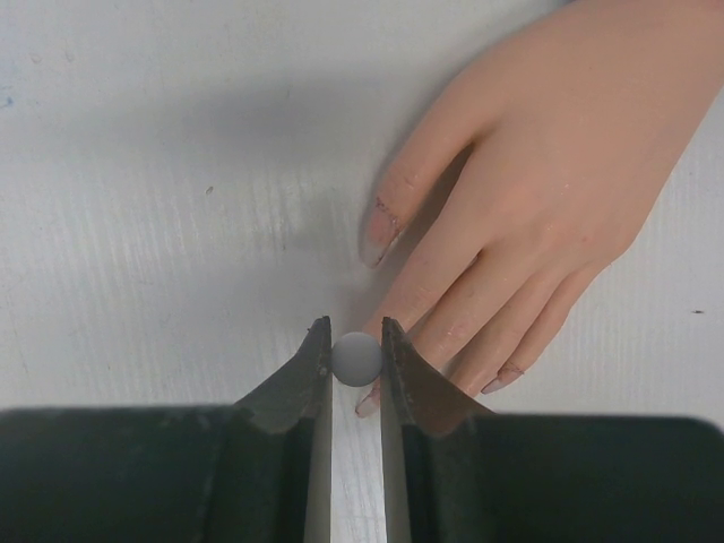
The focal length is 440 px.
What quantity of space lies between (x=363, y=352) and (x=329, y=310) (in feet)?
0.188

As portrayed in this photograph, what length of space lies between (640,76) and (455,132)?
2.29 inches

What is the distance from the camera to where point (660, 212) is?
0.598ft

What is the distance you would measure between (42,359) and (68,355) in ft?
0.035

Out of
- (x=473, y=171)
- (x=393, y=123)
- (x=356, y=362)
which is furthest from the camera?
(x=393, y=123)

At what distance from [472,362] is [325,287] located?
2.62 inches

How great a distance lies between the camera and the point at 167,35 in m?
0.160

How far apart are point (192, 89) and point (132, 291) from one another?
8.2 cm

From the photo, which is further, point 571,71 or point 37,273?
point 37,273

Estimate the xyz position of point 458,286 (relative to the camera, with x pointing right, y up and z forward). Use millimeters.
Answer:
(34, -3, 158)

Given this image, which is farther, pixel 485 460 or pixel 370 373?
pixel 370 373

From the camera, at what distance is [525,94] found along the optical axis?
0.140 metres

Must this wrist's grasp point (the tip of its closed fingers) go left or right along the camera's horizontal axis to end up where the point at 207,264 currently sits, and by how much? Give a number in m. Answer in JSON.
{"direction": "left", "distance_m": 0.061}

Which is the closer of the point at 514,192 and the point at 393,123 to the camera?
the point at 514,192

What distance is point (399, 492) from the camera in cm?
6.6

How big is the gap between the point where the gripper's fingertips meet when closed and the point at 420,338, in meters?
0.029

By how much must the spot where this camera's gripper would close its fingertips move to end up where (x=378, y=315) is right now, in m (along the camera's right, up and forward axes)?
(0.007, 0.003, 0.018)

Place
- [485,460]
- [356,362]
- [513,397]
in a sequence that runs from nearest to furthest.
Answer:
[485,460], [356,362], [513,397]

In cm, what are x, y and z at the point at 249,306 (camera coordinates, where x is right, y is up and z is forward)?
(-4.6, -1.2, 18.0)

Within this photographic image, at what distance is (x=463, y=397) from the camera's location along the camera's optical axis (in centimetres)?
8.4

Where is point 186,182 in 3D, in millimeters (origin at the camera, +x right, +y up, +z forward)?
(-69, 37, 170)

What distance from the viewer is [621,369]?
19.5 cm

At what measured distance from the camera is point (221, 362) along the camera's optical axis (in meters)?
0.184

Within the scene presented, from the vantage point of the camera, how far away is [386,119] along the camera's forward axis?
169mm

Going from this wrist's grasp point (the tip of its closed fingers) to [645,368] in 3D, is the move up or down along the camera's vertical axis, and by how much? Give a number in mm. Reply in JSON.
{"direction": "down", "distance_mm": 23}

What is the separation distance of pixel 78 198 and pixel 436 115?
138 millimetres

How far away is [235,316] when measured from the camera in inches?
7.12
